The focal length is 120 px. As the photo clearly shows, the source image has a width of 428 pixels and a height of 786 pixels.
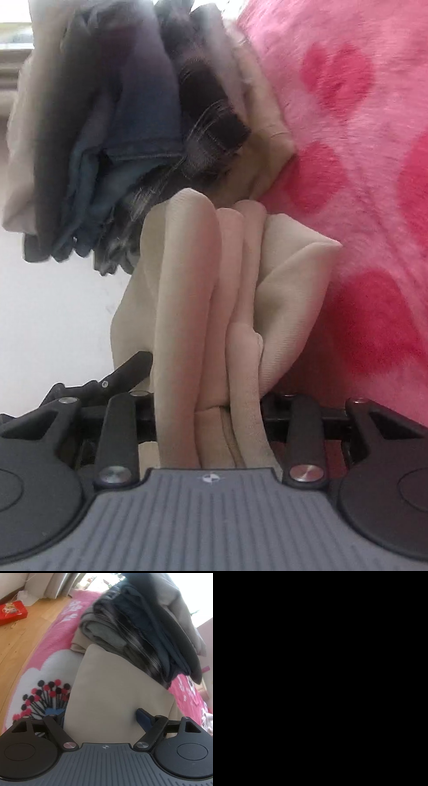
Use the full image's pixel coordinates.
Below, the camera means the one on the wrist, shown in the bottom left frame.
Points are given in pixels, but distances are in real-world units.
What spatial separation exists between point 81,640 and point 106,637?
0.164 feet

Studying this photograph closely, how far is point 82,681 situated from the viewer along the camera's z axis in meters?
0.114

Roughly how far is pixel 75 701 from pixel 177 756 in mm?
91

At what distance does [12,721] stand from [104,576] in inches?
85.57

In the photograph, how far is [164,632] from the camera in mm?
167

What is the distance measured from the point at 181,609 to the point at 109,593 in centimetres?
13.0

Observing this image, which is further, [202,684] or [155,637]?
[202,684]

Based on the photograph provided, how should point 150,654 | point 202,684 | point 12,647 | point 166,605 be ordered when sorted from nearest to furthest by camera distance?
point 166,605 → point 150,654 → point 12,647 → point 202,684

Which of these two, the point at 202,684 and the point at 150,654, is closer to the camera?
the point at 150,654

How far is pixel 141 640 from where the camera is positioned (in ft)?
0.620

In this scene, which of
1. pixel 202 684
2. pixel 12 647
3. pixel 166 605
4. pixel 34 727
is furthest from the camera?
pixel 202 684

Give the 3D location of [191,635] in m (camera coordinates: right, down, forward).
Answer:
(0.170, -0.089, 0.188)

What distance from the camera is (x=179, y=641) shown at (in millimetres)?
174

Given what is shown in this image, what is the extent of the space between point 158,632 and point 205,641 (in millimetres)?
1819

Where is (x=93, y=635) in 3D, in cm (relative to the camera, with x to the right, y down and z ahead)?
(-2.1, -7.4, 19.7)

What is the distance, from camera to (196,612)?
1272mm

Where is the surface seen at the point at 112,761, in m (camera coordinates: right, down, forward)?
(0.003, 0.039, 0.049)

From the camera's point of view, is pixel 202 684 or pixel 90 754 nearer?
pixel 90 754

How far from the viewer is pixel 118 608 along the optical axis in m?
0.166

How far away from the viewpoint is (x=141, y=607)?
15.1 centimetres

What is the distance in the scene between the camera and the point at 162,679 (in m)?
0.237

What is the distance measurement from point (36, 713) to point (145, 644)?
19.8cm

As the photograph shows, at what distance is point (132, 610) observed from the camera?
0.523 feet
